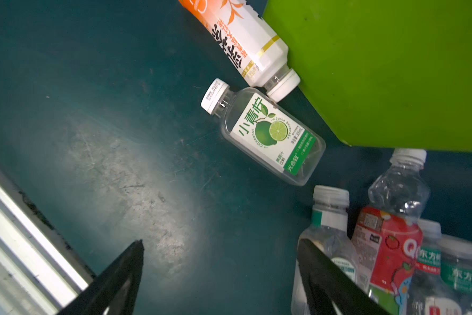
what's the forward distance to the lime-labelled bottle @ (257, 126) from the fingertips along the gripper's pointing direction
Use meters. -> Roughly 0.138 meters.
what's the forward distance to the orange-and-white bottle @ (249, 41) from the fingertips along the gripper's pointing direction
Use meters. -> Roughly 0.166 meters.
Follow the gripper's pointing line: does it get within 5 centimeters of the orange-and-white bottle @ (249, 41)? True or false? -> False.
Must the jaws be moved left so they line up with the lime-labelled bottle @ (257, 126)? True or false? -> False.
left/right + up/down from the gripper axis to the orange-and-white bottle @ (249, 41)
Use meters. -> Right 0.038 meters and up 0.096 meters.
